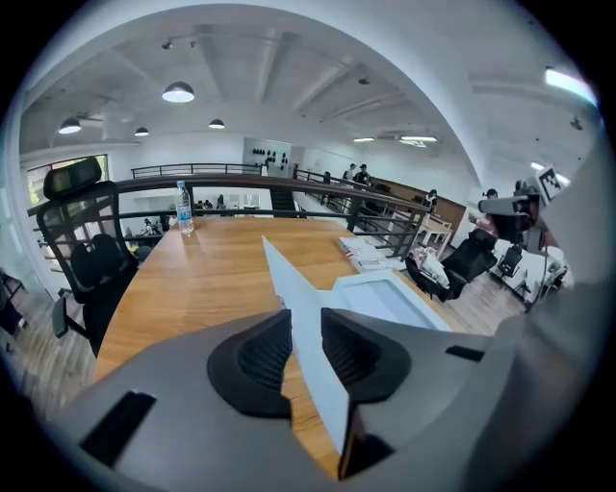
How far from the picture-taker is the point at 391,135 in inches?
171.73

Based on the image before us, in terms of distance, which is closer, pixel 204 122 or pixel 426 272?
pixel 426 272

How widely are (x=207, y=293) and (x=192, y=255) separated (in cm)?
20.4

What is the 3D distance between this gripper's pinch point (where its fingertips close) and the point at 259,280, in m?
0.352

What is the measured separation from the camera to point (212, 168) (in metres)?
5.151

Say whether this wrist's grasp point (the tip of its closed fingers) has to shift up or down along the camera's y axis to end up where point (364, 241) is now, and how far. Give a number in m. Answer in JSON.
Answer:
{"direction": "up", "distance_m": 0.049}

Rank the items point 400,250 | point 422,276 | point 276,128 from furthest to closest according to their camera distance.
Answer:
point 276,128 > point 400,250 > point 422,276

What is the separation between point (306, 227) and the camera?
0.841m

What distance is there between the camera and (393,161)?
5340 millimetres

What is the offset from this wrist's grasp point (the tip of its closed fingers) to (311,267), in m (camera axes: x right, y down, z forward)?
(0.010, 0.045, 0.411)

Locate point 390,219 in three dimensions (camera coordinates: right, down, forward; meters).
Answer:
(0.929, -0.236, 1.463)

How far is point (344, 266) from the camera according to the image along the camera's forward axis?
560mm

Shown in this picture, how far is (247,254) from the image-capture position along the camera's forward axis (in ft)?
1.706

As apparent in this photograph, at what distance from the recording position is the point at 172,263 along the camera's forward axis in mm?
384

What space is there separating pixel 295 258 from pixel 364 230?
2929 millimetres

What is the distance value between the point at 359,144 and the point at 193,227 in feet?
28.091

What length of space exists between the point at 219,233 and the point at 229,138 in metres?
6.634

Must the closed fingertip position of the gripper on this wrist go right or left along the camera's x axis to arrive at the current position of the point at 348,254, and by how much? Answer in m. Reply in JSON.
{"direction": "right", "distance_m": 0.179}

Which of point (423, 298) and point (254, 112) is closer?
point (423, 298)

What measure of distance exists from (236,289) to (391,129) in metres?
6.712

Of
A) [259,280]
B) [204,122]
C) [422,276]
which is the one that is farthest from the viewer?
[204,122]

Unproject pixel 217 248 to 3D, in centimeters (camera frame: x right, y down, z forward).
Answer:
(-34.7, 3.0, 51.0)

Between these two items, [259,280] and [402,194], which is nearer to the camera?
[259,280]

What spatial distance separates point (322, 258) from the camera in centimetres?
58.5

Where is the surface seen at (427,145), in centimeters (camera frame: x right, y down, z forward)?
(401.7, -316.2, 341.4)

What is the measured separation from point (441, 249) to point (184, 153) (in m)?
8.843

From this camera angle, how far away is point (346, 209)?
3.679 m
